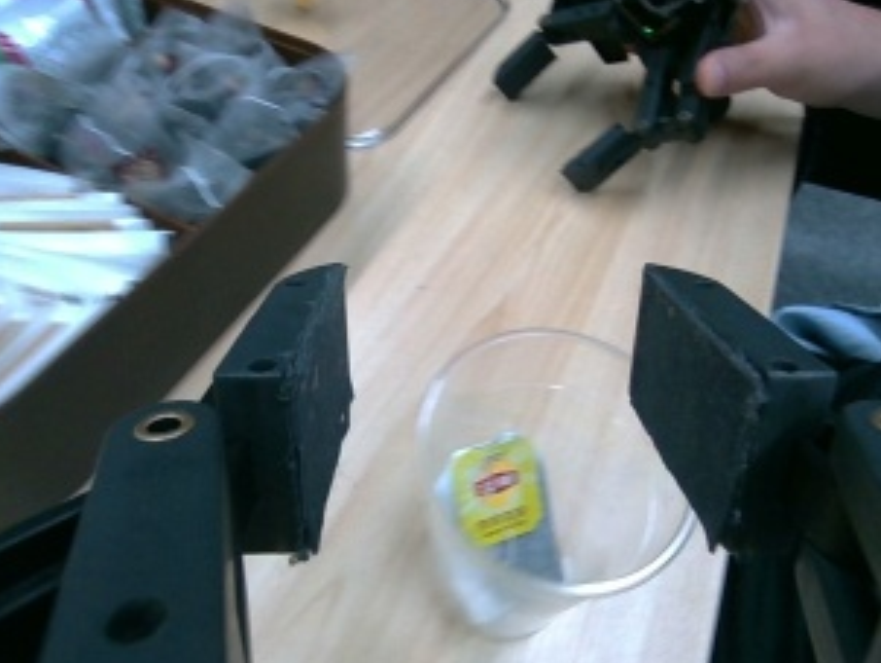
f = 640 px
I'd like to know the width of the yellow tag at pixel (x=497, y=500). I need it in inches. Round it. 1in
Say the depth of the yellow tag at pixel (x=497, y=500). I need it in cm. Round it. 20cm
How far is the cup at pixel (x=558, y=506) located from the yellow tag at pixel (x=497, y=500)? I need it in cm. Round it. 4cm
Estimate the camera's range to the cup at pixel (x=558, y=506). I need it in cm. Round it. 23cm
